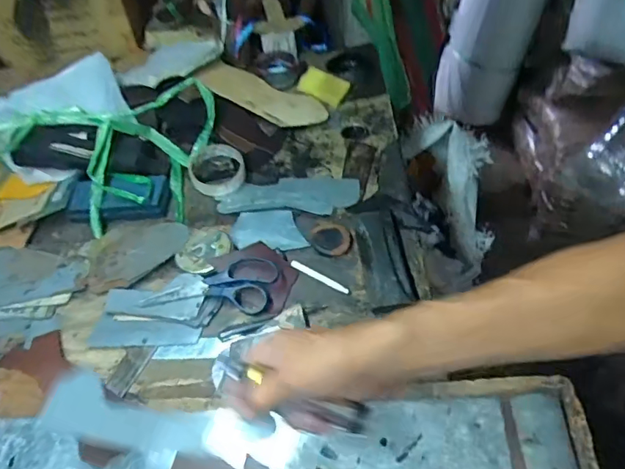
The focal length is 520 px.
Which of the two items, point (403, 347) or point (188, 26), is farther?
point (188, 26)

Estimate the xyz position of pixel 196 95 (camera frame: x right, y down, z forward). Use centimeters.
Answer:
(-19.5, -23.3, 87.8)

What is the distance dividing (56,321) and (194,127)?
15.15 inches

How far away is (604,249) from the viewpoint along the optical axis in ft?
1.263

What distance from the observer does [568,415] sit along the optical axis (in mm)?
477

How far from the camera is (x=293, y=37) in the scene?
1013 millimetres

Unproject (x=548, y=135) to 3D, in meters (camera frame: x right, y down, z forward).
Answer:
(0.809, -0.341, 1.795)

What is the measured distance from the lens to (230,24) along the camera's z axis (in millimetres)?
949

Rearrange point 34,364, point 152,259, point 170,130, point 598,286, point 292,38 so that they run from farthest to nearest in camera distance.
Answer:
point 292,38 > point 170,130 > point 152,259 > point 34,364 > point 598,286

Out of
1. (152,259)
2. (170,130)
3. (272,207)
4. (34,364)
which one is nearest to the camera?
(34,364)

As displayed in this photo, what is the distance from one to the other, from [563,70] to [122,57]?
136.3cm

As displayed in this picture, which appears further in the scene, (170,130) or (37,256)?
(170,130)

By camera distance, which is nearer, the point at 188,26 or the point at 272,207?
the point at 272,207

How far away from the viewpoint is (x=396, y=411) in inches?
19.78

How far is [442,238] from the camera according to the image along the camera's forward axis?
1054 mm

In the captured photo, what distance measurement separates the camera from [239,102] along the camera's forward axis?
2.910 feet

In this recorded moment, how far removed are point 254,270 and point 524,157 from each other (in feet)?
4.828

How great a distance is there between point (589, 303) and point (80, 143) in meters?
0.757

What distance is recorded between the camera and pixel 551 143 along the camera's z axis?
1.718 m

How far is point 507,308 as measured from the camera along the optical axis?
0.387m

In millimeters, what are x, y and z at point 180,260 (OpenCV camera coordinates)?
(-173, 34, 683)

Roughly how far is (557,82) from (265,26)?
117.7 centimetres

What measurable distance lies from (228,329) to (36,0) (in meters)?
0.769
